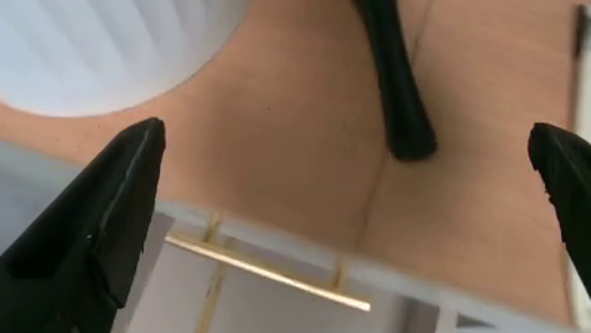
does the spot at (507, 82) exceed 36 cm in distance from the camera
no
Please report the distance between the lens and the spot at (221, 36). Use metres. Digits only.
0.248
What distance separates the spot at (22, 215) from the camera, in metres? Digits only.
1.053
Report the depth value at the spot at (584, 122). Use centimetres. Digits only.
25.6
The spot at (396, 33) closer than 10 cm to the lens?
no
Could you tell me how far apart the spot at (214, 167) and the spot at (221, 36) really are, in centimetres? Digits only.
6.9
